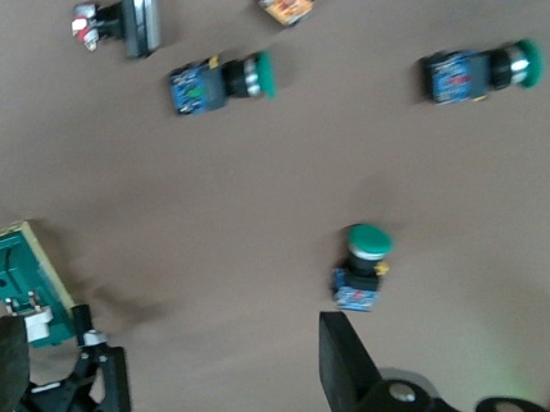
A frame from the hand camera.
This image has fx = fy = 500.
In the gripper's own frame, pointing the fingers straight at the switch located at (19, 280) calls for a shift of 14.7cm left and 9.0cm down.
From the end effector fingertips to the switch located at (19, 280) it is 30.6cm.
